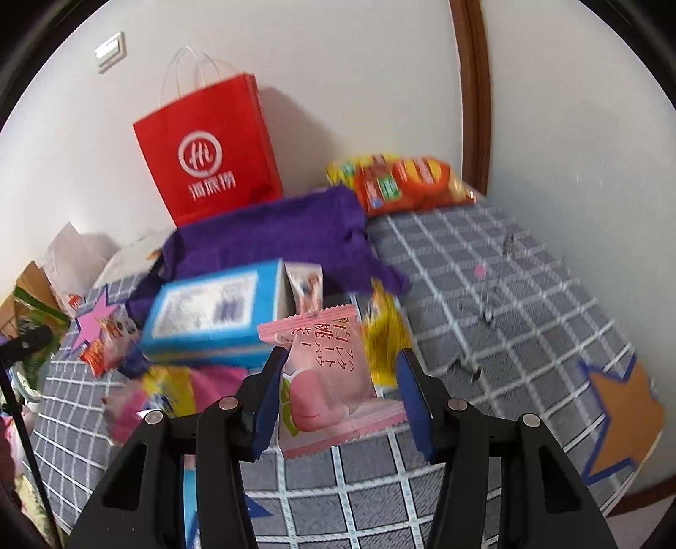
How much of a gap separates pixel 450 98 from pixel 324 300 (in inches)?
22.15

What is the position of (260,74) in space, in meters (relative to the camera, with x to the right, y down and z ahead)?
(-0.163, -0.424, 0.368)

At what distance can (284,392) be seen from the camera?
0.09 meters

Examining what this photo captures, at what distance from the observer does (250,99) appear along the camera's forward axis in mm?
316

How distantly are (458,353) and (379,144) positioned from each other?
49.2 centimetres

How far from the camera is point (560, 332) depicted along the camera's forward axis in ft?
0.64

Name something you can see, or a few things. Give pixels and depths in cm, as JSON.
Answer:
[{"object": "cover", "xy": [507, 321], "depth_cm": 22.2}, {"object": "yellow triangular bag", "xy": [385, 338], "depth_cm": 18.9}, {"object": "pink peach snack packet", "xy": [325, 380], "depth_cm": 10.0}]

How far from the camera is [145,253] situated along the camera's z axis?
45.8 cm

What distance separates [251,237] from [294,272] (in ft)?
0.64

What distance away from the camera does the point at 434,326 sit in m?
0.23

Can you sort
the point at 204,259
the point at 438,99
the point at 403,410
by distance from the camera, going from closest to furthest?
the point at 403,410
the point at 204,259
the point at 438,99

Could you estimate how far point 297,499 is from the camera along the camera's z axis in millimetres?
136

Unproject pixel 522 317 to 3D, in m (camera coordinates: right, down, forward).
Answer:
(0.185, 0.031, 0.221)

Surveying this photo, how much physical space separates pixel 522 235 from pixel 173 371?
1.524 feet

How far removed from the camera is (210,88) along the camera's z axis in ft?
0.93

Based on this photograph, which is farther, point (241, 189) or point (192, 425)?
point (241, 189)

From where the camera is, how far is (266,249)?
0.37 m

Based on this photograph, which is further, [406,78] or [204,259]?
[406,78]
